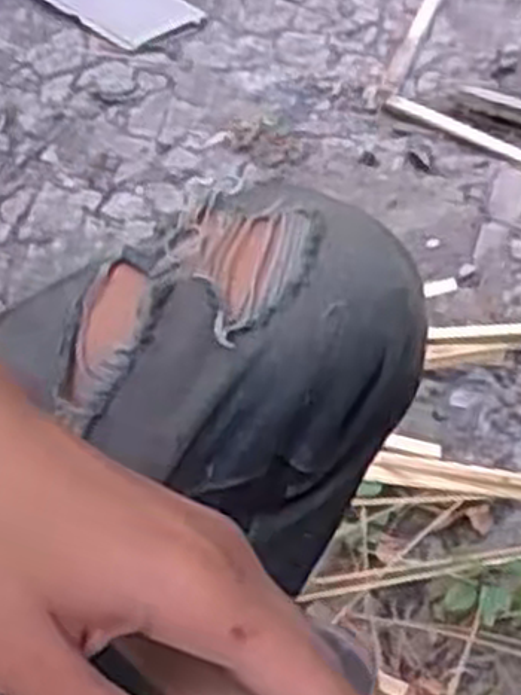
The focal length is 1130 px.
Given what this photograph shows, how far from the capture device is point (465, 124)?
4.099 ft

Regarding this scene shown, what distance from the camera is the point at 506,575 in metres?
0.872

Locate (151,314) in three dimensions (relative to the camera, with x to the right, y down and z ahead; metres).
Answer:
(-0.045, -0.013, 0.474)

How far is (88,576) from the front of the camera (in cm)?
30.7

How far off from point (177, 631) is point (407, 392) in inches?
8.97

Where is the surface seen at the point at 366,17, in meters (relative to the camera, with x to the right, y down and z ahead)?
(0.129, -0.396, 1.386)

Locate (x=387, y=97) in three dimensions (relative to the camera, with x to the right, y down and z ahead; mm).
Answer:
(144, -281, 1295)

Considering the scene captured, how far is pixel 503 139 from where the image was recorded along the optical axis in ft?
4.014

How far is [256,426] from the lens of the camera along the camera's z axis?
480 mm

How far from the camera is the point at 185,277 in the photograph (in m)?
0.471

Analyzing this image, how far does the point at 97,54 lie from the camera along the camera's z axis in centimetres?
132.9

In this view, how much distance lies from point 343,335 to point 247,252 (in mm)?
53

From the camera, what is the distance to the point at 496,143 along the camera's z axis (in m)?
1.221

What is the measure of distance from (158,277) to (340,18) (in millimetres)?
993

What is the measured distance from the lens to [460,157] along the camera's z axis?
4.001 ft
